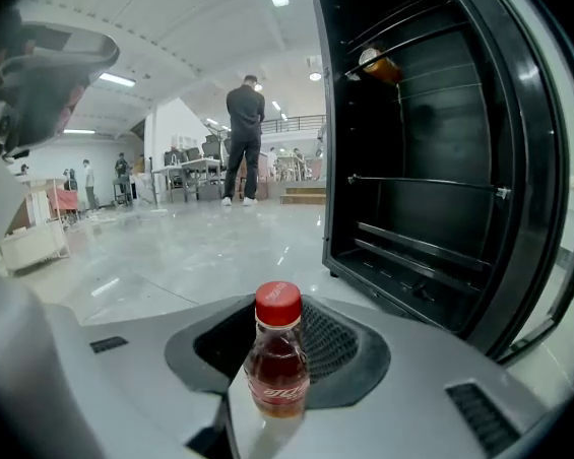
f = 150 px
(1) How do the surface at (x=252, y=138) and the open black fridge at (x=418, y=170) compare, which is closer to the camera?
Solution: The open black fridge at (x=418, y=170).
